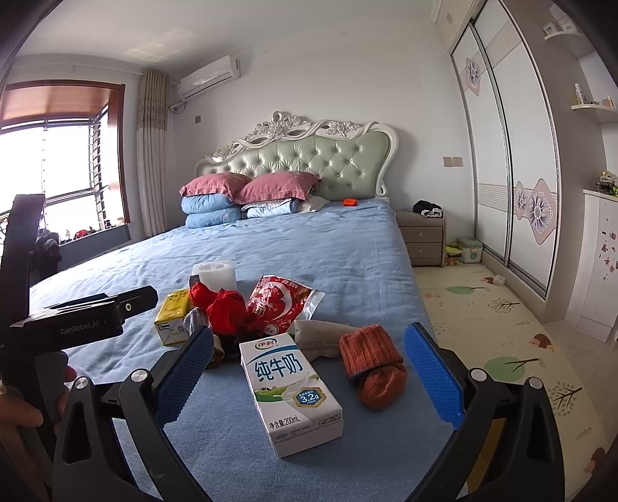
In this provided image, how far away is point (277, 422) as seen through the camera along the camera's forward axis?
0.12m

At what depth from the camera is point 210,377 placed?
0.21 metres

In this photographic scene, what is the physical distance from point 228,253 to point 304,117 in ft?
5.95

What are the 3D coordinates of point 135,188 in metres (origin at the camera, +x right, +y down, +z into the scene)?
(-1.822, -0.754, 1.945)

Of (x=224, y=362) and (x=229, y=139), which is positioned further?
(x=229, y=139)

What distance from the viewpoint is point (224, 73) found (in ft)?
6.17

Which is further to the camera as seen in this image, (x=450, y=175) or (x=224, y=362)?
(x=450, y=175)

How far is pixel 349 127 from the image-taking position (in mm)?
1843

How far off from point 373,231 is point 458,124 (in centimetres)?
179.8

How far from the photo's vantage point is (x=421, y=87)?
157.7cm

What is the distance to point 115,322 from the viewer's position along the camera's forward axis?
0.10 meters

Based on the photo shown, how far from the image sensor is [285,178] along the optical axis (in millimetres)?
1729

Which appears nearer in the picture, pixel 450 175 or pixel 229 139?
pixel 450 175

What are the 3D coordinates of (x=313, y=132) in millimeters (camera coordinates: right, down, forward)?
(57, -1164, 1954)

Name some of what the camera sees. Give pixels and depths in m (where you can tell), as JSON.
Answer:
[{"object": "play mat", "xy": [483, 309], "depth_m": 1.053}, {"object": "sliding wardrobe", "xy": [502, 154]}, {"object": "orange sock", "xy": [373, 367], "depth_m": 0.177}, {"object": "white milk carton", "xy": [290, 390], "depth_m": 0.152}, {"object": "nightstand", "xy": [421, 237], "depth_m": 1.702}]

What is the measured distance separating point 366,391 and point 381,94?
91.87 inches

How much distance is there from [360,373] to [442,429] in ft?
0.29

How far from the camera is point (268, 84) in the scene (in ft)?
6.40
